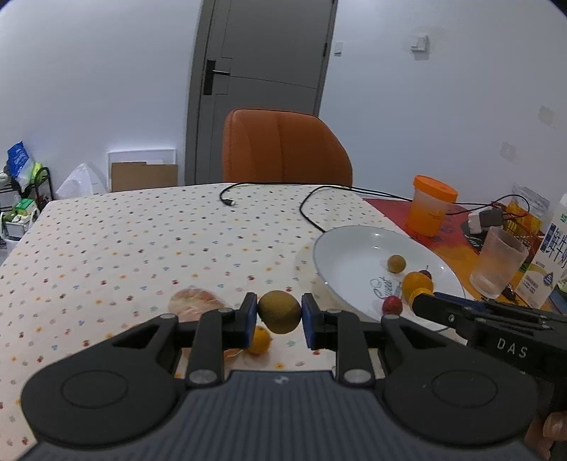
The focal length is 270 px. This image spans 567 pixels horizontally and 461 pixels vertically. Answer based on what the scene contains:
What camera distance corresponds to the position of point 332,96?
1.509 meters

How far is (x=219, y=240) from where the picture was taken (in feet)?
1.191

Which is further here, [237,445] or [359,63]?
[359,63]

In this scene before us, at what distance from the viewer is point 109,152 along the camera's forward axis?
1.333 m

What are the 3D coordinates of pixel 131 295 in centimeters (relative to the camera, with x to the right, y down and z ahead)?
(-16.1, 6.2, 24.8)

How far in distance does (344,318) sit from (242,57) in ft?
5.555

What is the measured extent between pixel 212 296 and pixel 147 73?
1573 mm

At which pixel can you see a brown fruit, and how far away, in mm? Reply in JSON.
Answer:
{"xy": [279, 312], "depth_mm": 134}

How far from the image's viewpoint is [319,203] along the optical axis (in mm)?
523

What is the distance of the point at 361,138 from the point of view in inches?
51.59

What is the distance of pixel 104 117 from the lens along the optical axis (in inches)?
48.03

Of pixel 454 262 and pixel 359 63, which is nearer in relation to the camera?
pixel 454 262

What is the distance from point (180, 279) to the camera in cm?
28.5

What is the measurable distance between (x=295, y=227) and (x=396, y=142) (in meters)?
0.933

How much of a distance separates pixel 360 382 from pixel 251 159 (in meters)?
0.619

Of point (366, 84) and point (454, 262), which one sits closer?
point (454, 262)

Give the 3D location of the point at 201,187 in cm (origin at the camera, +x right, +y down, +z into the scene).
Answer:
(-16.2, -10.2, 51.3)

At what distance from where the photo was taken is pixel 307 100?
1.613 metres
